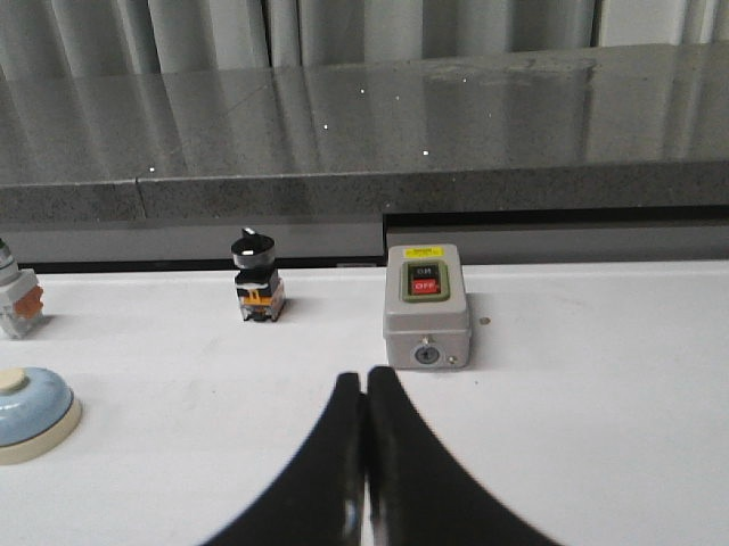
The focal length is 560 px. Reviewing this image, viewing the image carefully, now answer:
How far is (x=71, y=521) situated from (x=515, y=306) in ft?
1.10

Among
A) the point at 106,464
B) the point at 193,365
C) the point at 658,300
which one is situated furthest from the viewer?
the point at 658,300

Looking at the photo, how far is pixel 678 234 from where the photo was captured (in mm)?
494

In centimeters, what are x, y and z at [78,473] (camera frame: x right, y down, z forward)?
(-16.7, 12.7, 33.5)

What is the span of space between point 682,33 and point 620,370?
2.727ft

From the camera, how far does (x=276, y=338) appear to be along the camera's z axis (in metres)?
0.44

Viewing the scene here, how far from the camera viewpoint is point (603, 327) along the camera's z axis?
42.3cm

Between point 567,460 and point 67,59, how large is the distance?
1.21 metres

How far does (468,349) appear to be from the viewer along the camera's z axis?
38.5 centimetres

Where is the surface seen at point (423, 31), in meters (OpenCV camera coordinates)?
(0.119, -0.437, 1.078)

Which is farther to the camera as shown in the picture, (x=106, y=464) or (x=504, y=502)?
(x=106, y=464)

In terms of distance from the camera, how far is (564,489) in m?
0.30

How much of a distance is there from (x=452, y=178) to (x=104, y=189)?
1.028 ft

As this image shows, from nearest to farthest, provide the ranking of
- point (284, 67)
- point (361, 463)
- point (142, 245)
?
point (361, 463) < point (142, 245) < point (284, 67)

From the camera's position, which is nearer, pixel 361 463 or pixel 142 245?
pixel 361 463

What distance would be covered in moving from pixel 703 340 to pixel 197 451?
0.35 meters

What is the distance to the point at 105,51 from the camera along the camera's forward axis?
1.14 m

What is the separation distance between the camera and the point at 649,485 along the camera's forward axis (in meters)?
0.30

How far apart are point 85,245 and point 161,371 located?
212 millimetres

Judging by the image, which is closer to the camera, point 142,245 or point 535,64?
point 142,245

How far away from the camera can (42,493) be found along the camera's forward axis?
324 mm

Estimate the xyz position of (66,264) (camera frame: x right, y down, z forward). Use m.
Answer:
(-0.298, 0.005, 0.572)

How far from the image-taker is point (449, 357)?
0.39 metres
